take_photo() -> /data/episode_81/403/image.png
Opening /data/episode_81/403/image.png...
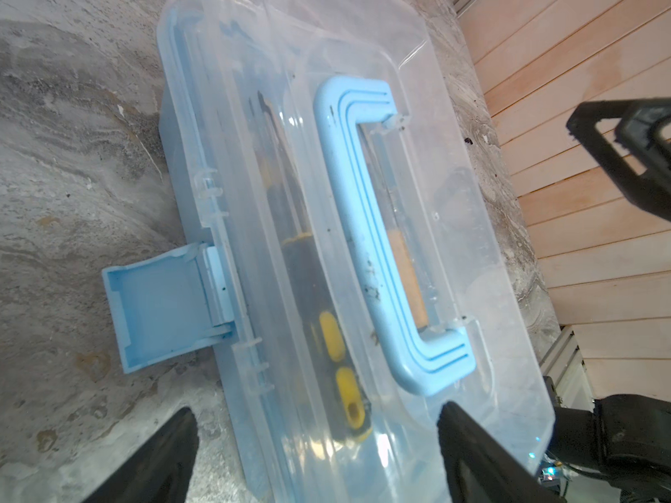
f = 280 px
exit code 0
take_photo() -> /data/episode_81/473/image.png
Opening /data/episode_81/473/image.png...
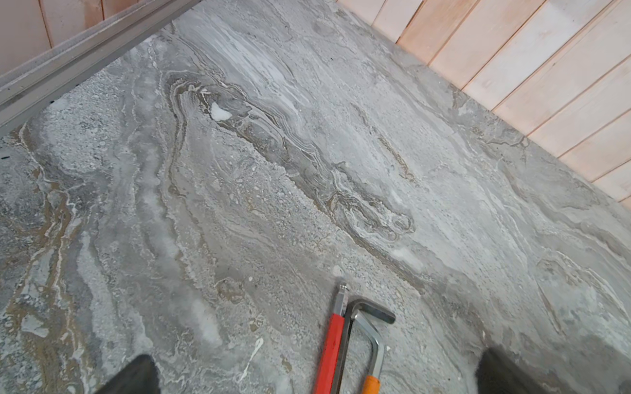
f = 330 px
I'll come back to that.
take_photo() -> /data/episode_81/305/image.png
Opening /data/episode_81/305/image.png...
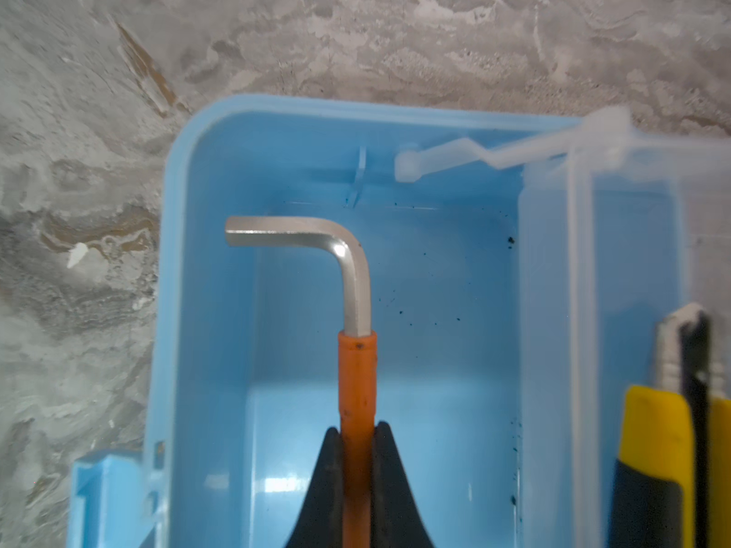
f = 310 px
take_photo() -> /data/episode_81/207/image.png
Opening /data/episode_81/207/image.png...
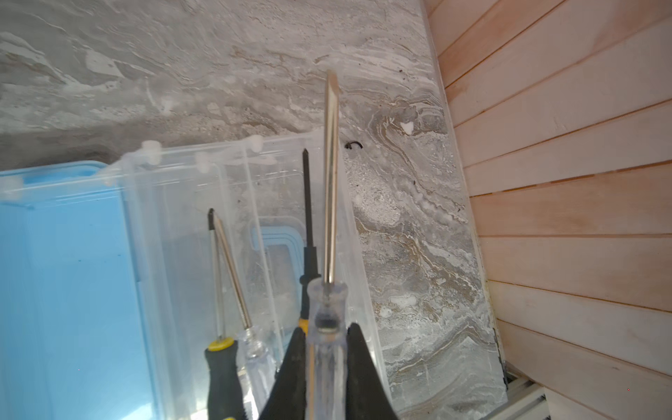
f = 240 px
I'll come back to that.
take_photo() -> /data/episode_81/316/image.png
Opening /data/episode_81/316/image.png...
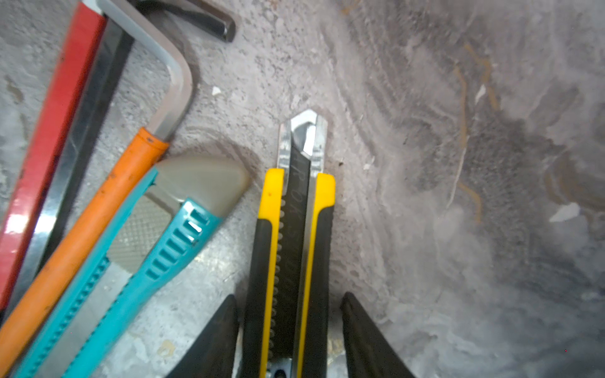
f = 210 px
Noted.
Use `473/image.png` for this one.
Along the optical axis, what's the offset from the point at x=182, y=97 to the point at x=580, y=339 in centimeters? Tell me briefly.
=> It's 6.0 centimeters deeper.
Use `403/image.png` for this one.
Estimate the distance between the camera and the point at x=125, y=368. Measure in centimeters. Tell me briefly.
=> Looks like 12.4 centimeters.
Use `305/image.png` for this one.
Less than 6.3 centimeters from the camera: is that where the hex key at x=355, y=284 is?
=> No.
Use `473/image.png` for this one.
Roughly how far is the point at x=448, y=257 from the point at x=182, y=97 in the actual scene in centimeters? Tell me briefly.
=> Roughly 31.1 centimeters.
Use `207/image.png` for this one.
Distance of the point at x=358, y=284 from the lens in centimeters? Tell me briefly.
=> Roughly 28.9 centimeters from the viewpoint.
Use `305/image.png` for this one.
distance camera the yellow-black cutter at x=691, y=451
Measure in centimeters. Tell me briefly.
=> Its depth is about 7.8 centimeters.
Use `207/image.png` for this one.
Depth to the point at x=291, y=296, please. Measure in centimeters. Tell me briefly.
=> I'd estimate 26.6 centimeters.
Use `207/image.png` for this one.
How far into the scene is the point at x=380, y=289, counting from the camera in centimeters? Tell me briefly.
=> I'd estimate 29.7 centimeters.
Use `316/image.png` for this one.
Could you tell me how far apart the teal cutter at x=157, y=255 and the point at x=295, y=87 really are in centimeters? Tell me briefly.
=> About 8.5 centimeters, straight-line.
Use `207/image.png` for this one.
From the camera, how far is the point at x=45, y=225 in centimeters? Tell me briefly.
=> Roughly 21.3 centimeters from the viewpoint.
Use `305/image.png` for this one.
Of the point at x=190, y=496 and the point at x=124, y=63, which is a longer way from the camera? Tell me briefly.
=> The point at x=124, y=63 is more distant.
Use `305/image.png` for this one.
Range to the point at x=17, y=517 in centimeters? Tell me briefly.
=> About 13.5 centimeters.
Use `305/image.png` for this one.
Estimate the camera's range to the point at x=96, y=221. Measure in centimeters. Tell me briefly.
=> Around 14.5 centimeters.
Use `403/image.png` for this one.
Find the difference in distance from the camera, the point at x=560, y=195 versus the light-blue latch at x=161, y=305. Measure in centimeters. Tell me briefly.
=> Roughly 49.1 centimeters farther from the camera.
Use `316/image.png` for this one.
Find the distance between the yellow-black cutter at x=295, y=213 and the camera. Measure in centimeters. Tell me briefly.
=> The camera is 9.0 centimeters from the yellow-black cutter at x=295, y=213.
